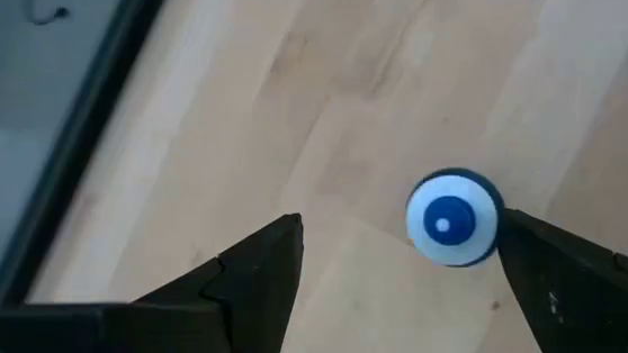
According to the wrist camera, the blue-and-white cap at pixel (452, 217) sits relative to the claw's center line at 0.3 centimeters up.
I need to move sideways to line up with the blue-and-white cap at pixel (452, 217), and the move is 1.6 centimeters to the right.
